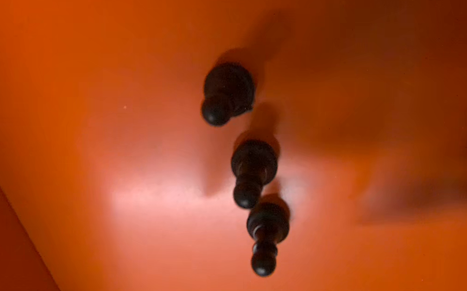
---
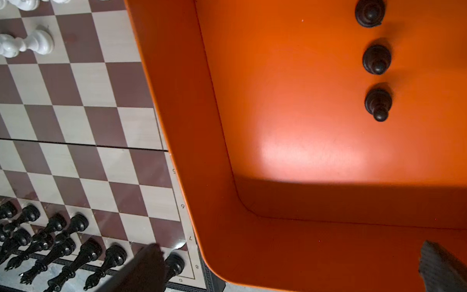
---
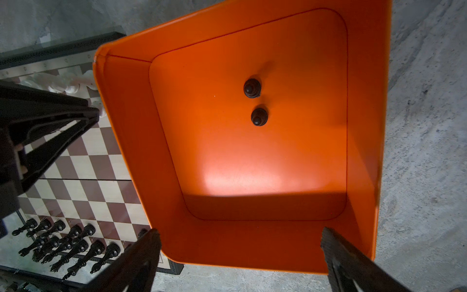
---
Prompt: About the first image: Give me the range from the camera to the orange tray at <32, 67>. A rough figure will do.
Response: About 109 millimetres

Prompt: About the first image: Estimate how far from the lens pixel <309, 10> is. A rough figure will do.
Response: About 87 millimetres

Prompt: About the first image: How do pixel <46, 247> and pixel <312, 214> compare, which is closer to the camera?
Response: Pixel <312, 214>

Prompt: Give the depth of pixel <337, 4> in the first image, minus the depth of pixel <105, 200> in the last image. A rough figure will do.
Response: -135 millimetres

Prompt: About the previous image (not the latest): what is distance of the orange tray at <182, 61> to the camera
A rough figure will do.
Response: About 155 millimetres

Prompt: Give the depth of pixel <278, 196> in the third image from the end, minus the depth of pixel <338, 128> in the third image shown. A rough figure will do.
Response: -33 millimetres

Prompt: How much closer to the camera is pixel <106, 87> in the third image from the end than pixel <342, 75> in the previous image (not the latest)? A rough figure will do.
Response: 37 millimetres

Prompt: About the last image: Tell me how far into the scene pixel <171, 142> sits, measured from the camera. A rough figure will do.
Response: About 185 millimetres

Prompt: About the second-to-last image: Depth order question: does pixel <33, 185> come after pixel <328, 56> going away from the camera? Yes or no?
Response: Yes

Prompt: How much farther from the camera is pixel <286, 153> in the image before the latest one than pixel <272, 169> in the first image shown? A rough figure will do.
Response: 82 millimetres

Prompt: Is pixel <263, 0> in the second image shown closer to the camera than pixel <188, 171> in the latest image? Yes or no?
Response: Yes

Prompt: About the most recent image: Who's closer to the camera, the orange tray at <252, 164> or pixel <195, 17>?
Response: Pixel <195, 17>

